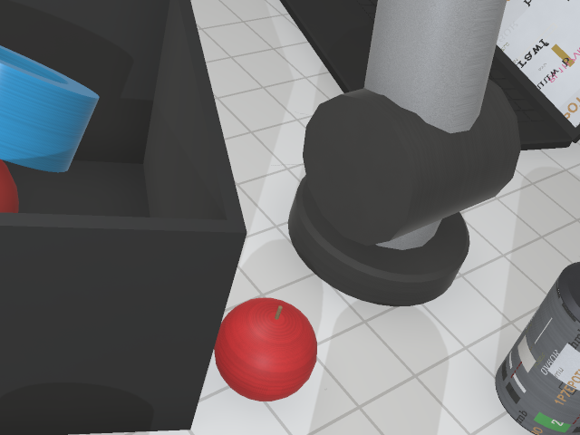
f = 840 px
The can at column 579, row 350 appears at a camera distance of 52.5 centimetres.
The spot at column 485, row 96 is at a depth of 61.0 centimetres.
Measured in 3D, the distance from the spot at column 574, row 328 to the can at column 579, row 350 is 1.5 centimetres.
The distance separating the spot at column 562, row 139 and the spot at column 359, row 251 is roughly 34.5 centimetres.
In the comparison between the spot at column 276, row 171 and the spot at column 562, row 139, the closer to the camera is the spot at column 276, row 171.
